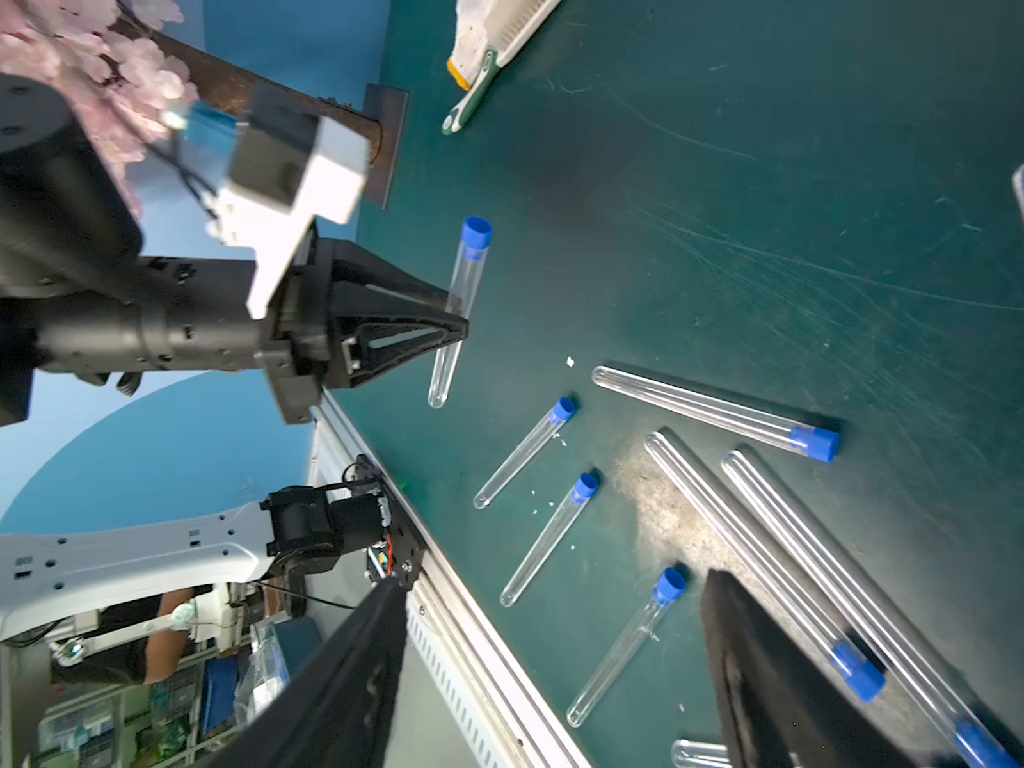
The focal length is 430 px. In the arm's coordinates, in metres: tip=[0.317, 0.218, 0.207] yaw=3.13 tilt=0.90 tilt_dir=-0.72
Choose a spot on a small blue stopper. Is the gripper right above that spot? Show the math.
Small blue stopper: pixel (820, 441)
Going straight down, the gripper lands at: (797, 478)
Offset right in the image ≈ 0.014 m
Offset up in the image ≈ 0.021 m
Image right, in the arm's axes = (cos(yaw), sin(yaw)) = (cos(3.13), sin(3.13)) = (-1.000, 0.012)
Image up, in the arm's axes = (-sin(yaw), cos(yaw)) = (-0.012, -1.000)
Move = offset right · image right + offset up · image up = 0.014 · (-1.000, 0.012) + 0.021 · (-0.012, -1.000) = (-0.014, -0.021) m
New position = tip + move = (0.317, 0.218) + (-0.014, -0.021) = (0.303, 0.197) m
Distance to move = √((-0.014)² + (-0.021)²) = 0.025 m
Lined up (within 0.02 m)? 0.025 ≥ 0.02, so no
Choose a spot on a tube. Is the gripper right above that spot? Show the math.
Tube: pixel (576, 497)
Going straight down, the gripper lands at: (797, 478)
Offset right in the image ≈ -0.152 m
Offset up in the image ≈ -0.033 m
Image right, in the arm's axes = (cos(yaw), sin(yaw)) = (cos(3.13), sin(3.13)) = (-1.000, 0.012)
Image up, in the arm's axes = (-sin(yaw), cos(yaw)) = (-0.012, -1.000)
Move = offset right · image right + offset up · image up = -0.152 · (-1.000, 0.012) + (-0.033) · (-0.012, -1.000) = (0.152, 0.031) m
New position = tip + move = (0.317, 0.218) + (0.152, 0.031) = (0.469, 0.249) m
Distance to move = √(0.152² + 0.031²) = 0.155 m
Lined up (within 0.02 m)? 0.155 ≥ 0.02, so no
